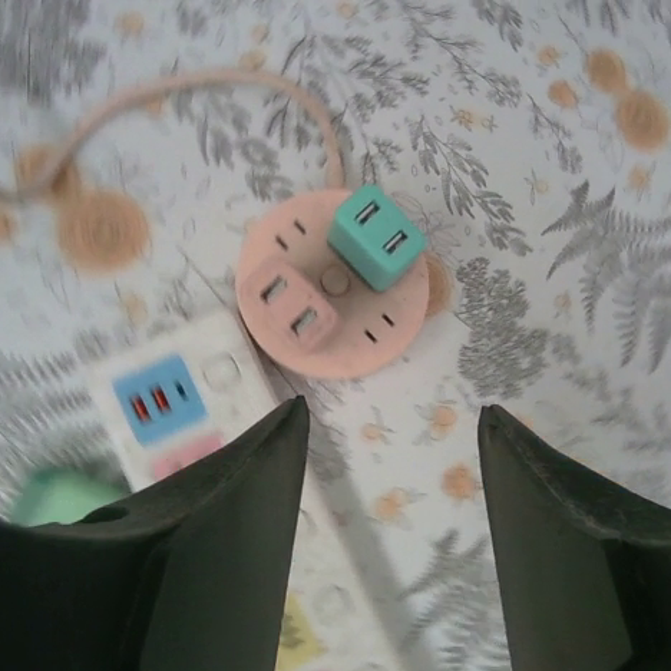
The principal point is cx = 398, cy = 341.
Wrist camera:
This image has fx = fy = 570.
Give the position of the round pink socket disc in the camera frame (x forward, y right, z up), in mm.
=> (292, -20, 2)
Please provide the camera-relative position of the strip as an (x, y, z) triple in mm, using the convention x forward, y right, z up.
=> (275, -91, -18)
